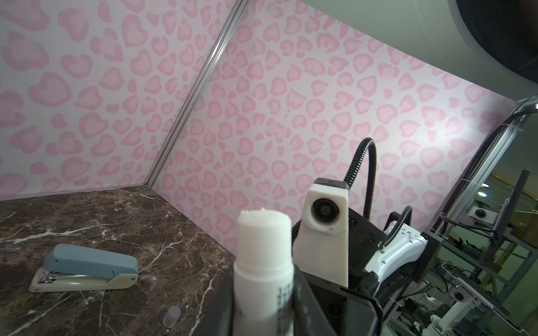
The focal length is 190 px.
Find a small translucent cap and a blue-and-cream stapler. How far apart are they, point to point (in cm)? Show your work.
Small translucent cap: pixel (171, 316), depth ~ 37.6 cm
Blue-and-cream stapler: pixel (84, 270), depth ~ 33.7 cm
Gap across the image ~ 17.5 cm
Depth gap = 37.6 - 33.7 = 3.9 cm
Total distance = sqrt(gap across the image**2 + depth gap**2) = sqrt(17.5**2 + 3.9**2) = 17.9 cm
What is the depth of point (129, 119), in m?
0.613
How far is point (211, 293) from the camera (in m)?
0.506
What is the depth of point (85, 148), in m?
0.542
